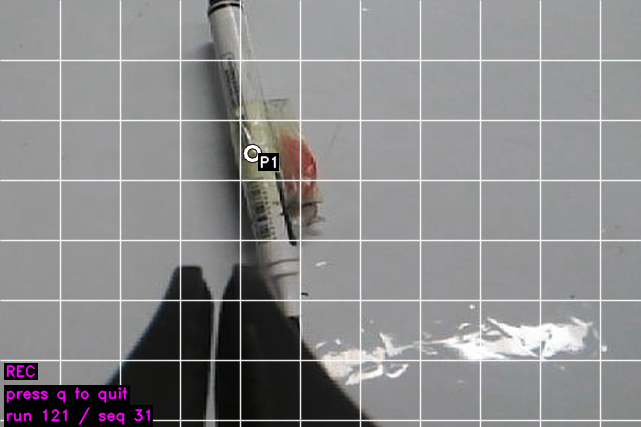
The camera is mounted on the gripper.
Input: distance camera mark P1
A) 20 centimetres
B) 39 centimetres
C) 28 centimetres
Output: C
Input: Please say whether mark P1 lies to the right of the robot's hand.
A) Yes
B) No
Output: A
